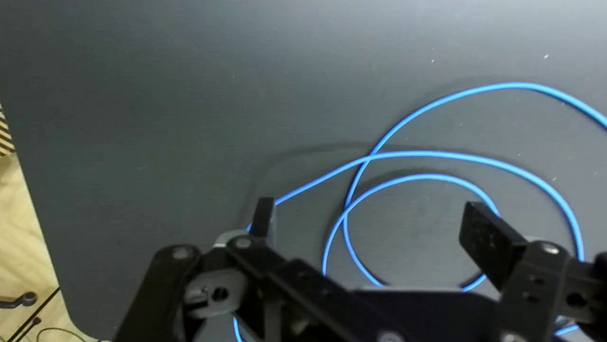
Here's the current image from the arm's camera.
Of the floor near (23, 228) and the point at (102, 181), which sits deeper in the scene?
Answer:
The floor near (23, 228).
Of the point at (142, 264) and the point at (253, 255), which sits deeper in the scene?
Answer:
The point at (142, 264).
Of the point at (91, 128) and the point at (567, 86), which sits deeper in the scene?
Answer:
The point at (91, 128).
